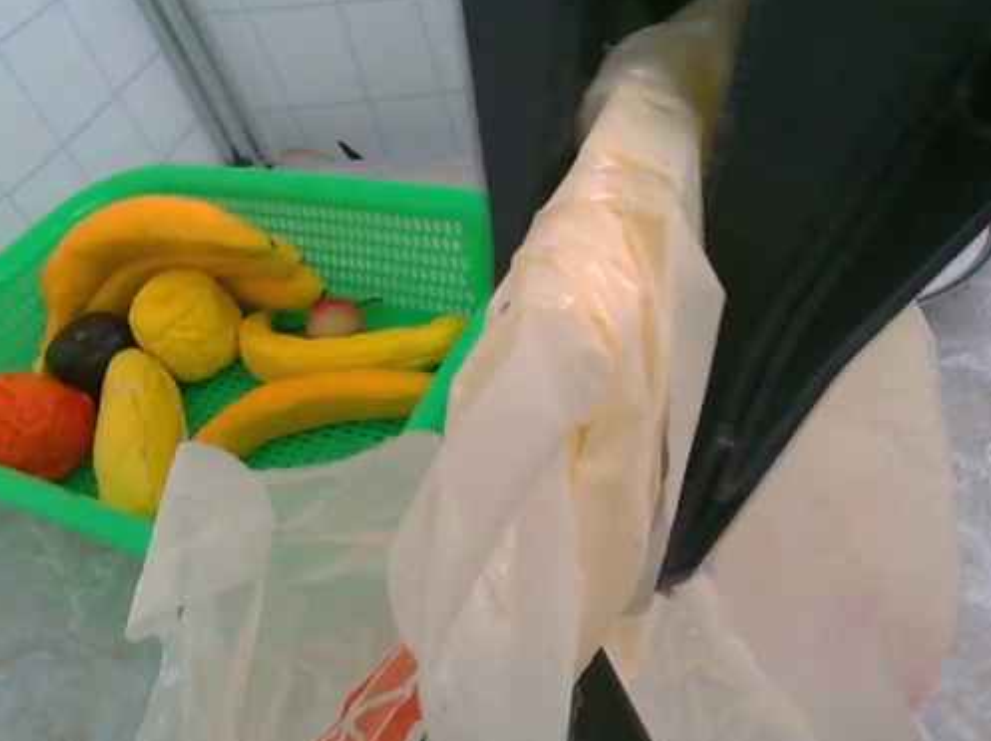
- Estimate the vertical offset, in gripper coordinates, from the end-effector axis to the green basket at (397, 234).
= 3.0 in down
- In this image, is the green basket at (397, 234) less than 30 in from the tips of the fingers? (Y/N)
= Y
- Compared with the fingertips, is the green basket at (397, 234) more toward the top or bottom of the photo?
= top
